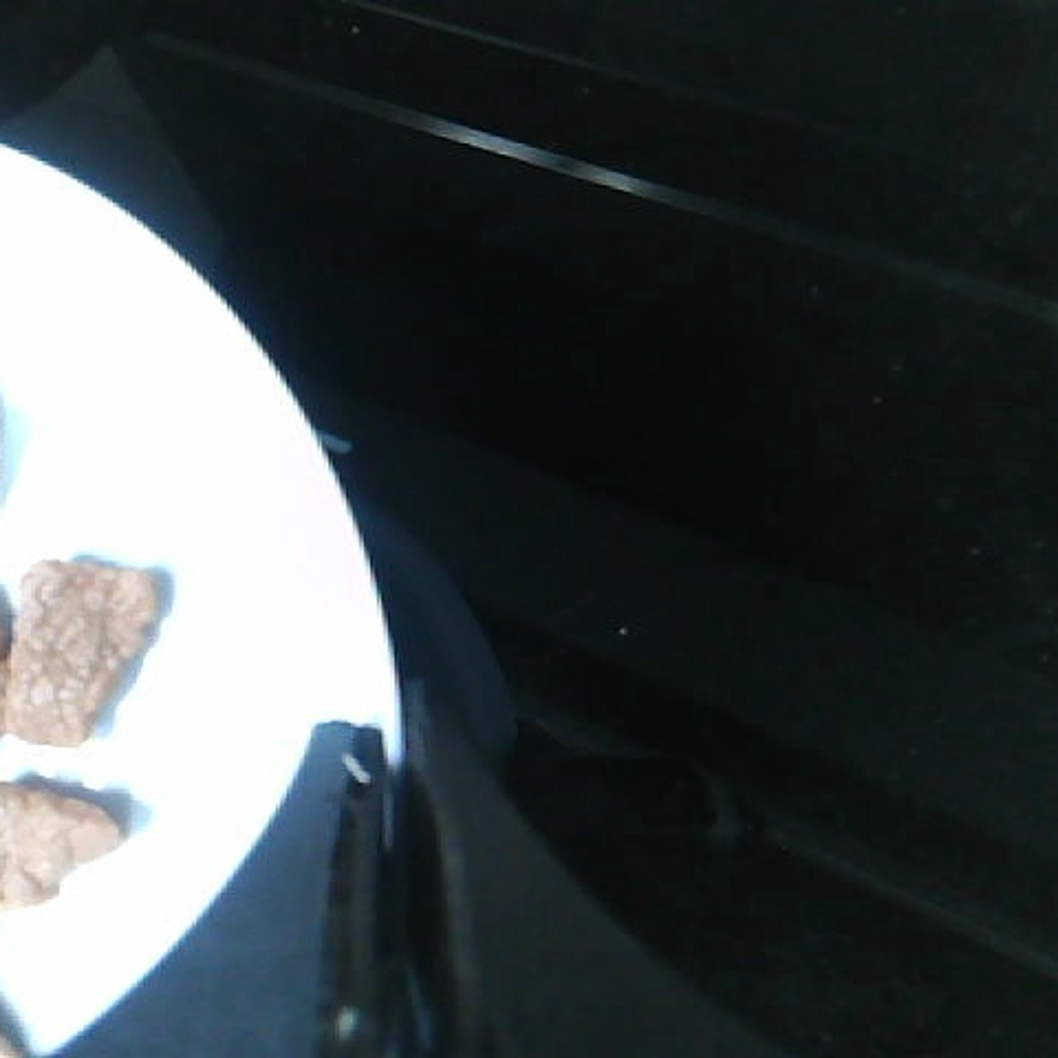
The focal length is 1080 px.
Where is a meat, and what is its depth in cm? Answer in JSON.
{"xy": [84, 618], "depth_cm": 15.2}
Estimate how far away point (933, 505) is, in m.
0.18
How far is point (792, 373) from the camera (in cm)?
18.9
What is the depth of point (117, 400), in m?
0.15
